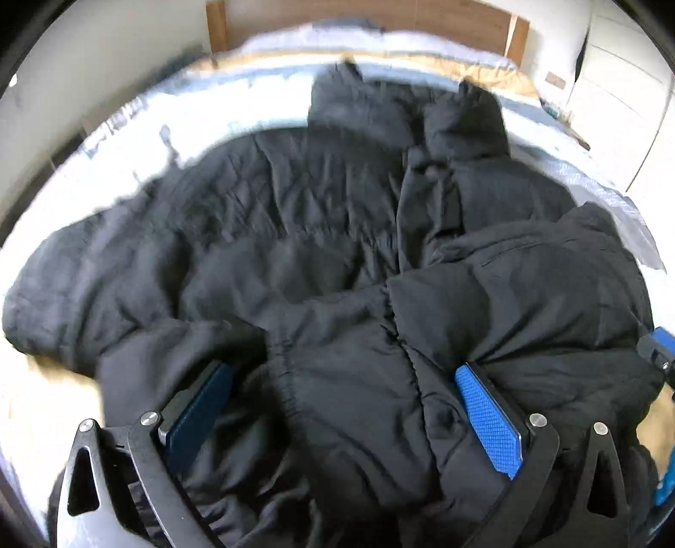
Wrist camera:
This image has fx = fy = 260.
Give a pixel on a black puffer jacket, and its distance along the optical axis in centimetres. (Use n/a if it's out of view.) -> x=319, y=260, 17 cm
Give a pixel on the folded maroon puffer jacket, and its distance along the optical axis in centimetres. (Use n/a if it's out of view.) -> n/a
